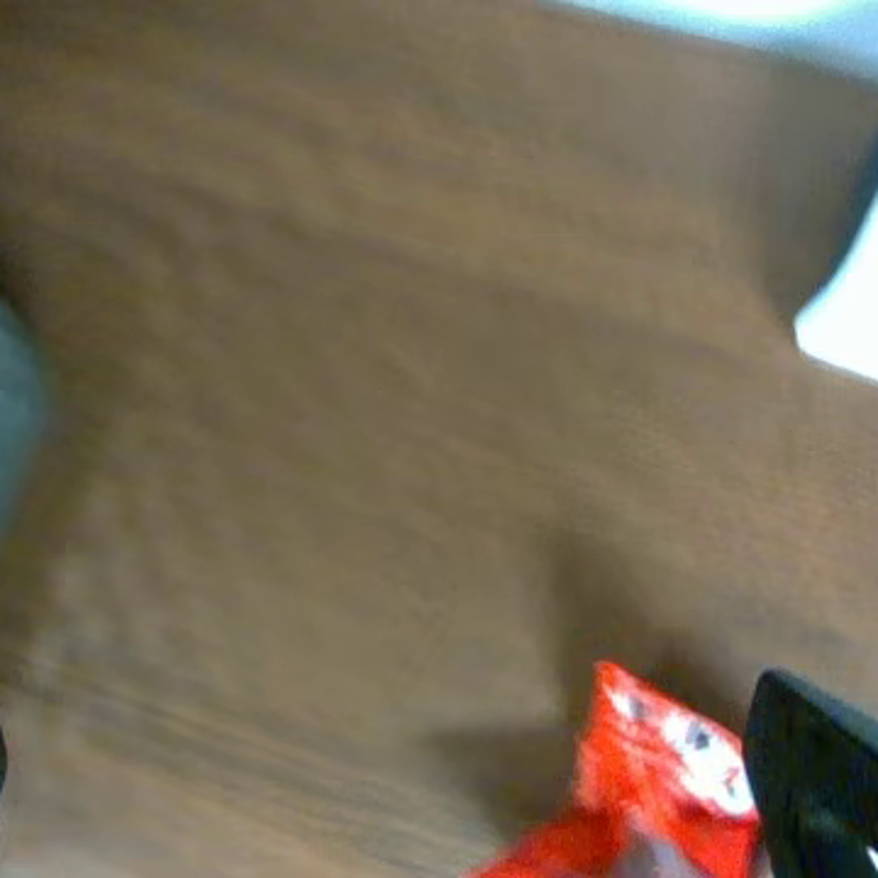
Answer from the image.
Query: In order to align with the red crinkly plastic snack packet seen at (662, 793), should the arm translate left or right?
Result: right
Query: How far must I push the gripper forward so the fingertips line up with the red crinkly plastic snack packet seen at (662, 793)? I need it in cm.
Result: 15
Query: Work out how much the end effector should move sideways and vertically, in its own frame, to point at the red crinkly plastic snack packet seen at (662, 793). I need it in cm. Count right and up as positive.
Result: (11, -20)
